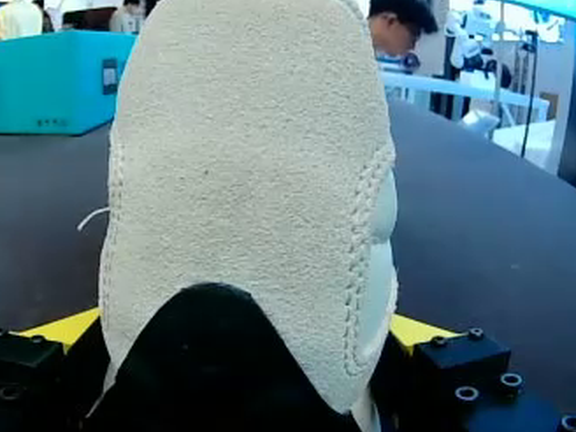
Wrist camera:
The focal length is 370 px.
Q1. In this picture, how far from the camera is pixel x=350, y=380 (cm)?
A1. 7.1 cm

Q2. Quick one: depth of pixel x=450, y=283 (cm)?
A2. 19.4 cm

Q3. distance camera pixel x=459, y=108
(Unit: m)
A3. 2.935 m

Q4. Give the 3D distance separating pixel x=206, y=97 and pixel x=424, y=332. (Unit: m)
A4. 0.082 m

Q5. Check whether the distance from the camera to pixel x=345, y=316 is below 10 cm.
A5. yes

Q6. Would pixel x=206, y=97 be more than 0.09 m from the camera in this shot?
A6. no

